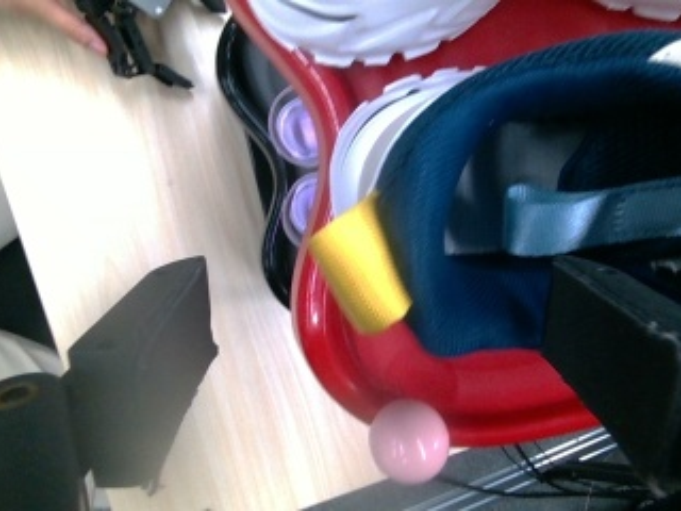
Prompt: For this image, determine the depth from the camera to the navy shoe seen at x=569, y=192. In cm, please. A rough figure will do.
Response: 13cm

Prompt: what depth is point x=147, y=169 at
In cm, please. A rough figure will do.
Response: 46cm

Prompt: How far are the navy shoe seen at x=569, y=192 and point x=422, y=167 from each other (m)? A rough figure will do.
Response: 0.05m

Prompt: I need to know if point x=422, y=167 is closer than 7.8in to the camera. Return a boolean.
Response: True

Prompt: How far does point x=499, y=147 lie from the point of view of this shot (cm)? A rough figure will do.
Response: 13cm

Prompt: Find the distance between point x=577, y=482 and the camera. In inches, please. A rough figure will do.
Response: 50in

